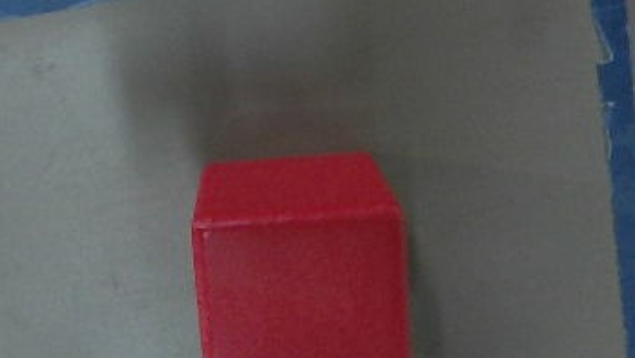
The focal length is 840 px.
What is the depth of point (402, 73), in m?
0.196
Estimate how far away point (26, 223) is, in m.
0.203
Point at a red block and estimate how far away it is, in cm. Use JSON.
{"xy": [298, 240], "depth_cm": 15.9}
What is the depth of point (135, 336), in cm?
21.0
